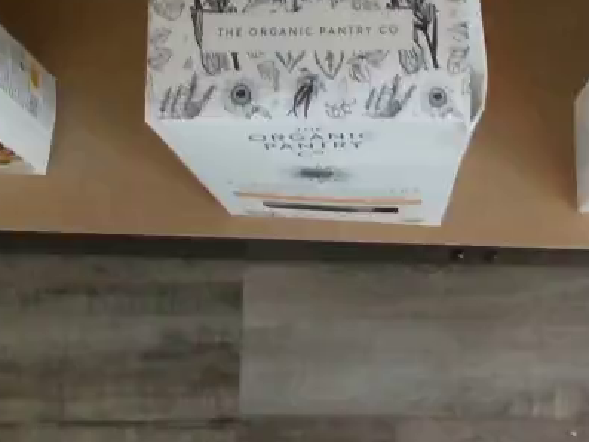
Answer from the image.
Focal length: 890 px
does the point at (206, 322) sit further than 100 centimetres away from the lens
nope

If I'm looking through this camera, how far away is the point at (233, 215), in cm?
50.8 centimetres

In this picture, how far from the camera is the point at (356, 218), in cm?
48.4 centimetres

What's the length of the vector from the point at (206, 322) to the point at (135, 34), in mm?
180 millimetres

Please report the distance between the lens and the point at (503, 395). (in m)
0.542 metres

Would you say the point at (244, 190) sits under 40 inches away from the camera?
yep

